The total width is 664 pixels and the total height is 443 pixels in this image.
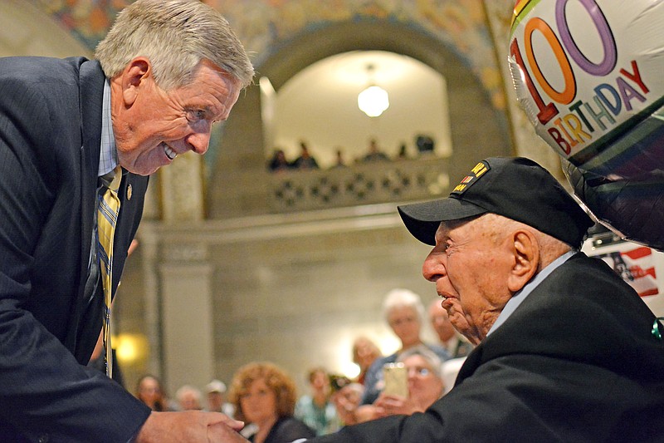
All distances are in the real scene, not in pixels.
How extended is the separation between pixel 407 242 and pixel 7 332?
1278cm

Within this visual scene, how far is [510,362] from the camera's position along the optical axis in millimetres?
1882

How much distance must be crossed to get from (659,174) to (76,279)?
1.40 metres

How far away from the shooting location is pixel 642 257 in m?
2.81

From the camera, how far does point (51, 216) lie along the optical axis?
2.17 metres

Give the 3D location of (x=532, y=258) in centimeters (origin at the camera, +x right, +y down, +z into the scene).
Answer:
(47, 9, 213)

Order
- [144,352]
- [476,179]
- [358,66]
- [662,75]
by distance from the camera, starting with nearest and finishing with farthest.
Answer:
[662,75]
[476,179]
[144,352]
[358,66]

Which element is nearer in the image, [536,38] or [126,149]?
[536,38]

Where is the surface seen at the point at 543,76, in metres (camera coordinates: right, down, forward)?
(0.48, -0.33, 2.05)

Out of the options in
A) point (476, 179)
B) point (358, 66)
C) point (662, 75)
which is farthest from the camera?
point (358, 66)

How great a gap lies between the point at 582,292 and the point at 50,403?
121 cm

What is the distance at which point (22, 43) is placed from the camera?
13.5m

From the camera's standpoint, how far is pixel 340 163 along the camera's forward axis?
619 inches

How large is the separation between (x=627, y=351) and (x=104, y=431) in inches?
45.9

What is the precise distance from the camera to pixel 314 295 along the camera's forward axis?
14727 millimetres

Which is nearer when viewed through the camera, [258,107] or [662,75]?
[662,75]

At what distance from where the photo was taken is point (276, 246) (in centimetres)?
1490

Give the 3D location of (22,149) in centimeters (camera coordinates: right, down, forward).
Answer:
(-72, -17, 212)

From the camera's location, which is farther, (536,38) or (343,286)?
(343,286)

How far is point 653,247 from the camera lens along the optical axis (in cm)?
219

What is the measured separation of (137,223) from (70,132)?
66 centimetres

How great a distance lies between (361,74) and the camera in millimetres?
18547

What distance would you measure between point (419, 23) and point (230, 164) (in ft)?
12.8
